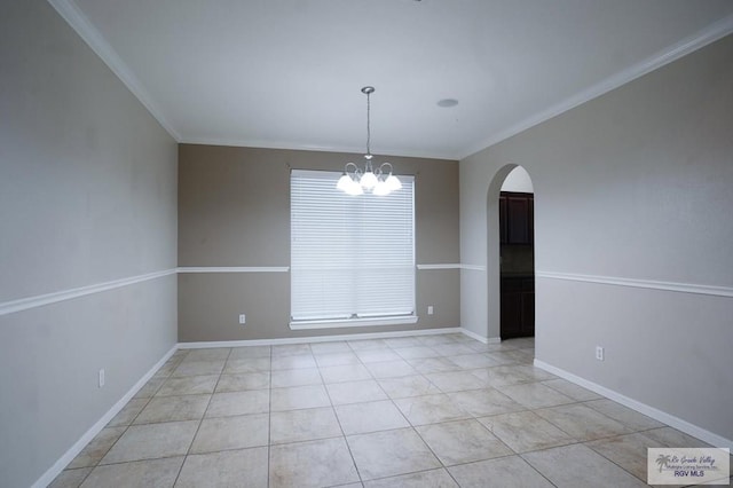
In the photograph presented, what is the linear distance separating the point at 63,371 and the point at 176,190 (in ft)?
9.71

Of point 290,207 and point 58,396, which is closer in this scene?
point 58,396

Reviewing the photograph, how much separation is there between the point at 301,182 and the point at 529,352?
3.75 m

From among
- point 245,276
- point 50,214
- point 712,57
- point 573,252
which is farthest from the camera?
point 245,276

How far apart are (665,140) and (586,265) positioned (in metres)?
1.20

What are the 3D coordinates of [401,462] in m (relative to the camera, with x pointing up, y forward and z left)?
(-1.37, 2.25, -0.22)

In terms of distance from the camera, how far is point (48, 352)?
6.57ft

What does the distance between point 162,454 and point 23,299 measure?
4.17 ft

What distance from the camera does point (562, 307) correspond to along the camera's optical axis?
3.68m

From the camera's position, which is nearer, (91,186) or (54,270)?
(54,270)

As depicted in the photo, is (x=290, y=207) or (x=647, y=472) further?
(x=290, y=207)

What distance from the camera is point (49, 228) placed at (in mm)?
2016

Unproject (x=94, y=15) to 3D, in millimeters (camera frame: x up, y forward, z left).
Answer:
(1426, 2242, 1698)

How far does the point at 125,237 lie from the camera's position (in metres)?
3.02

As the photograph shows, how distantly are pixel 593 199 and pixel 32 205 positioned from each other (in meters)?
4.09

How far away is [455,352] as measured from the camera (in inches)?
180

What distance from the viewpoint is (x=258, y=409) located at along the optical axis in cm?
299

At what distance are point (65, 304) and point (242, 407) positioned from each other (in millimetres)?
1534

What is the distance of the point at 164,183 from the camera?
4.12 m

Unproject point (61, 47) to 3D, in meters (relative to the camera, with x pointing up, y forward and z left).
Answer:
(1.16, 2.12, 1.80)

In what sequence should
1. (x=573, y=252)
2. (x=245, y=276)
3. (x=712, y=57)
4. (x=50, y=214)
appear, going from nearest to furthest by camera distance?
(x=50, y=214)
(x=712, y=57)
(x=573, y=252)
(x=245, y=276)

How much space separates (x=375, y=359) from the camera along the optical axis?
4.30 m

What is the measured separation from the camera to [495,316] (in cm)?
495
